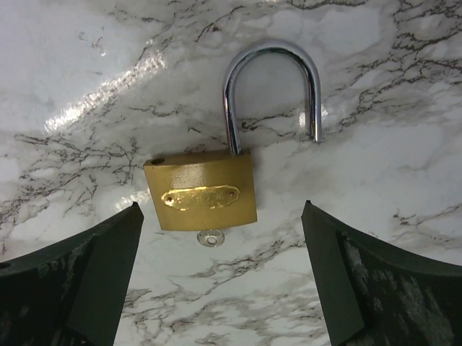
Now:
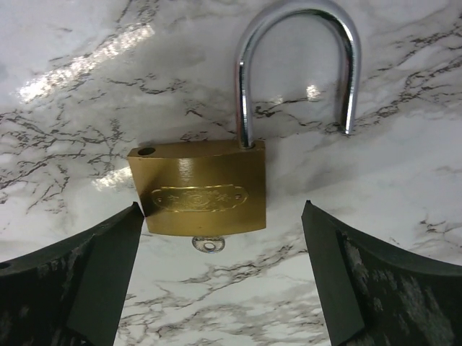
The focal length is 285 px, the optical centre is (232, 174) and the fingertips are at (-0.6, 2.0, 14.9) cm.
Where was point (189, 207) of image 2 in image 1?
[193, 205]
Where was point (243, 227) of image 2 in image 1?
[238, 220]
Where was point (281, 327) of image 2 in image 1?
[282, 321]
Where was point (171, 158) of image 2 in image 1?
[177, 165]
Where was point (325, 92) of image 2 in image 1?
[295, 109]
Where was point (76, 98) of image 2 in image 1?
[104, 122]
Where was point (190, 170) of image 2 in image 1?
[191, 174]
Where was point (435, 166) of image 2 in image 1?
[397, 165]
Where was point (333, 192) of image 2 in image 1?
[313, 190]
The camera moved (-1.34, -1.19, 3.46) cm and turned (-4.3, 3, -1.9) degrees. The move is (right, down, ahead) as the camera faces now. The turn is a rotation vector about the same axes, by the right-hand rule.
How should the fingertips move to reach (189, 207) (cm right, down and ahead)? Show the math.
Match in image 1: (193, 205)
Lens distortion: small
Without the rotation = (193, 205) rotated by (4.3, -3, 1.9) degrees = (177, 182)
Parallax in y = 182 - 207 = -25 px
Pixels from centre = 182 - 174 = 8 px
Depth = (focal length * move down - pixels from centre * move ahead) / parallax = (285 * (-1.19) - 8 * 3.46) / (-25) = (-339.15 - 27.68) / (-25) = -366.83 / (-25) = 14.7 cm
Right of the camera = (x - centre x) * depth / focal length = (189 - 232) * 14.7 / 285 = -2.2 cm
Down from the camera = (y - centre y) * depth / focal length = (207 - 174) * 14.7 / 285 = 1.7 cm
From the fingertips = (right, down, depth) - fingertips = (-2.2, 1.7, 14.7) - (-0.6, 2.0, 14.9) = (-1.6, -0.3, -0.2) cm
Between the fingers? yes
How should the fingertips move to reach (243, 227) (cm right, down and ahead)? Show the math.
Match in image 1: (238, 220)
Lens distortion: small
Without the rotation = (238, 220) rotated by (4.3, -3, 1.9) degrees = (222, 198)
Parallax in y = 198 - 227 = -29 px
Pixels from centre = 198 - 174 = 24 px
Depth = (focal length * move down - pixels from centre * move ahead) / parallax = (285 * (-1.19) - 24 * 3.46) / (-29) = (-339.15 - 83.04) / (-29) = -422.19 / (-29) = 14.6 cm
Right of the camera = (x - centre x) * depth / focal length = (243 - 232) * 14.6 / 285 = 0.6 cm
Down from the camera = (y - centre y) * depth / focal length = (227 - 174) * 14.6 / 285 = 2.7 cm
From the fingertips = (right, down, depth) - fingertips = (0.6, 2.7, 14.6) - (-0.6, 2.0, 14.9) = (1.2, 0.7, -0.3) cm
Between the fingers? yes
